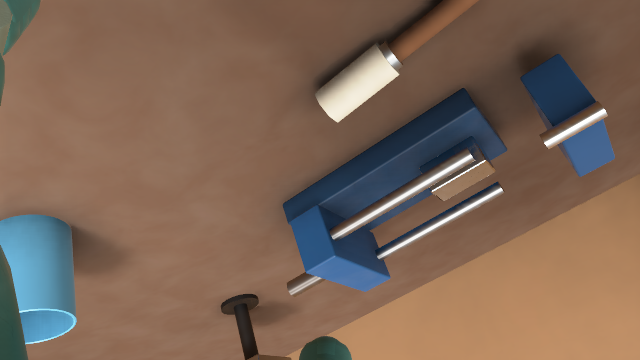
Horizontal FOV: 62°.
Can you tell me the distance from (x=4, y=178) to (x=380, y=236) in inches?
14.44

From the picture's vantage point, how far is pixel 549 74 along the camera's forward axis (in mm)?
366

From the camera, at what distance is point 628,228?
694 millimetres

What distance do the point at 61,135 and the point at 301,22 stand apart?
0.160 m

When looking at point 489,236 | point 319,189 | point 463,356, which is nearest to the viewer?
point 319,189

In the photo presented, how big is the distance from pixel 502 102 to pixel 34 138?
0.344 metres

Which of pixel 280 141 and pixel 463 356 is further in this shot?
pixel 463 356

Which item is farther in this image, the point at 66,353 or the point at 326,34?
the point at 66,353

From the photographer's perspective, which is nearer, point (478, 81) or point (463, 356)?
point (478, 81)

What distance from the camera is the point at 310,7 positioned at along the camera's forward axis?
30.2cm

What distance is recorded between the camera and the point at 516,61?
1.311 feet

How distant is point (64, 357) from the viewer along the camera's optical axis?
599 mm

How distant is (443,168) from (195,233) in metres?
0.218

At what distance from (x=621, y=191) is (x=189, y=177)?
58.9cm

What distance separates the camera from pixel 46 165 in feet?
1.123

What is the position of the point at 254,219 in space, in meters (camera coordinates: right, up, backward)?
(-0.058, -0.035, -0.475)

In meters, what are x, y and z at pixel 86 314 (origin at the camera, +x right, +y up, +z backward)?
(-0.230, -0.133, -0.529)

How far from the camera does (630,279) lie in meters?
0.675

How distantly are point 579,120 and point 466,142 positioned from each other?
0.316 ft

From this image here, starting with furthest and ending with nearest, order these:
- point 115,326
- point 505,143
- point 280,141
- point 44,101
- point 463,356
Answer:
1. point 463,356
2. point 115,326
3. point 505,143
4. point 280,141
5. point 44,101

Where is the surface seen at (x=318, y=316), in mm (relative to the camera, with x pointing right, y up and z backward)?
(-2, -189, -742)

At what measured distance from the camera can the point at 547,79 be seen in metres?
0.365

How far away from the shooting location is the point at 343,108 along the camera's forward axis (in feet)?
1.121
